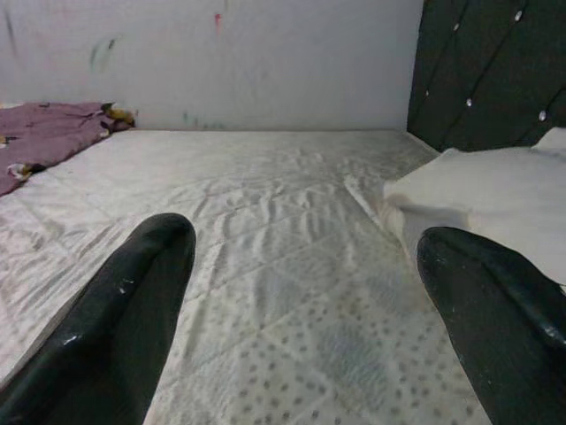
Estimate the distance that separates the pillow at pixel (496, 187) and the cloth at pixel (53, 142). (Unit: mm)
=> 1152
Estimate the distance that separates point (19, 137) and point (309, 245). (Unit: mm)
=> 1025
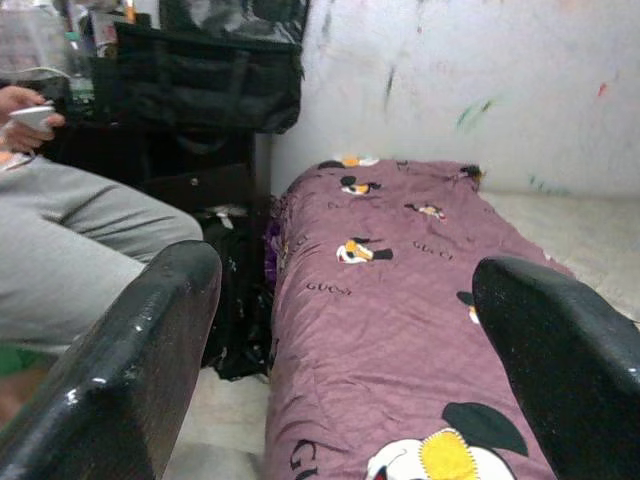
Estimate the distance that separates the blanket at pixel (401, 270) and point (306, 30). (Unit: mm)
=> 809
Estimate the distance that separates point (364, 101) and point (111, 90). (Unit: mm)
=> 725
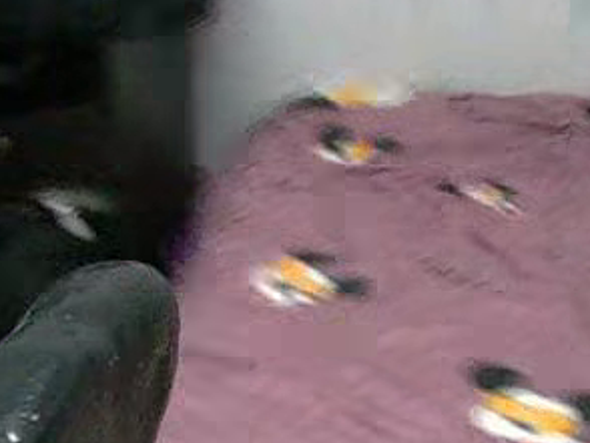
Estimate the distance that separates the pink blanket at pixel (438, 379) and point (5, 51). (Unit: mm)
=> 643
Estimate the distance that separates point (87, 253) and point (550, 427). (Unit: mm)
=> 670
